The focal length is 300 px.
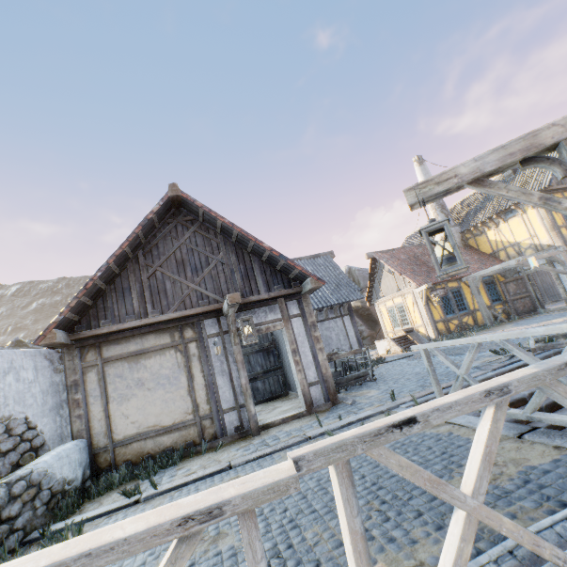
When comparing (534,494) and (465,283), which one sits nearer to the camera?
(534,494)

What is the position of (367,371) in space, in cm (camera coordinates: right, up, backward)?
(262, -279, -949)

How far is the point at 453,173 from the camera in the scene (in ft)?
10.2

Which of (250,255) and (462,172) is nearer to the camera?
(462,172)

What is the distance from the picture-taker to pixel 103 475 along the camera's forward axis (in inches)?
221

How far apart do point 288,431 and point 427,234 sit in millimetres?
5128

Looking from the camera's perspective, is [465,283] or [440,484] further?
[465,283]

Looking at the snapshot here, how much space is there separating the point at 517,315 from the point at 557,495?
1779 centimetres

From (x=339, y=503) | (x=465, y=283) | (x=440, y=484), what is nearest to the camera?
(x=339, y=503)

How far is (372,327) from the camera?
23.5 meters

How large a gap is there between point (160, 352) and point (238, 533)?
4623 mm

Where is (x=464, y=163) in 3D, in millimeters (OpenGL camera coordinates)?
(1812, 1199, -3060)

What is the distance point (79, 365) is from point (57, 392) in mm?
691

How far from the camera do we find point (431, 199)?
3.31 meters

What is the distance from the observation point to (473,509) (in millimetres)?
1542

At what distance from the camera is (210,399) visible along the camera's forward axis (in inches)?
270

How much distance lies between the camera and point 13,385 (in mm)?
5227

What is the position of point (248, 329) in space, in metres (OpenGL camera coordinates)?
(-0.70, -0.93, -5.97)

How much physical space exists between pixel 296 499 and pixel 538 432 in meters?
2.92

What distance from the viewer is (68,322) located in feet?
20.0

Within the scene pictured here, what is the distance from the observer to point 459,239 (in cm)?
1958

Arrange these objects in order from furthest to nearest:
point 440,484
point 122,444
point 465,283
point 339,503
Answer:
1. point 465,283
2. point 122,444
3. point 440,484
4. point 339,503

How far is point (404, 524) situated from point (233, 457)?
12.4ft
